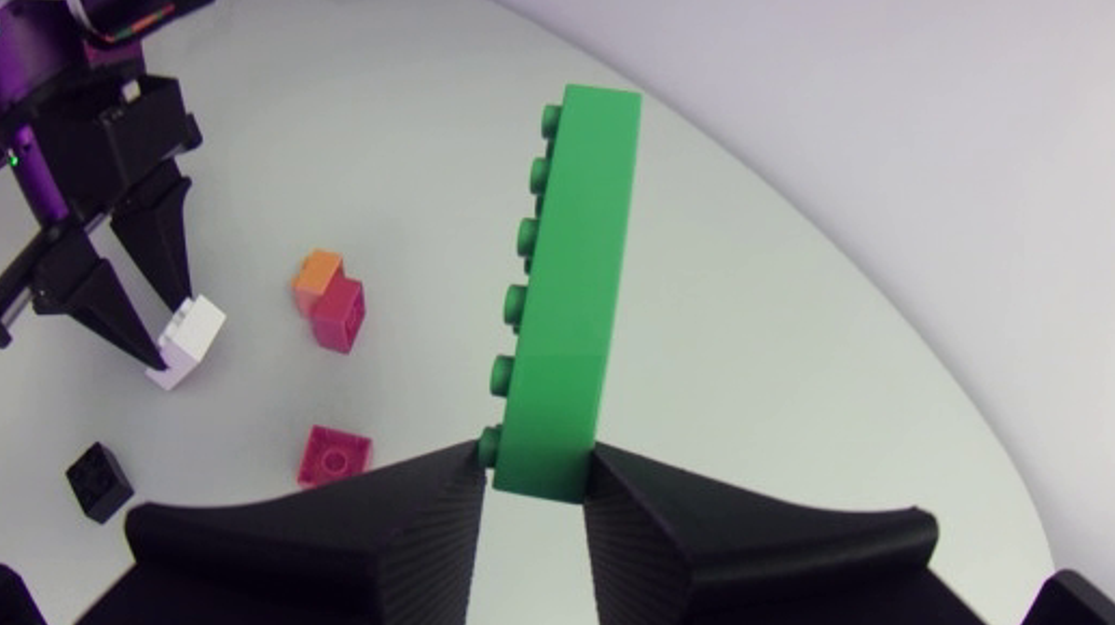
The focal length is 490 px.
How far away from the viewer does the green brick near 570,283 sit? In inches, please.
4.8 in
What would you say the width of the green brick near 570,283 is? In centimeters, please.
2.3 cm
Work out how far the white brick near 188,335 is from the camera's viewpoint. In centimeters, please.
19.5 cm
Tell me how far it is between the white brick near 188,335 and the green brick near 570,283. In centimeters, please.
19.4 cm
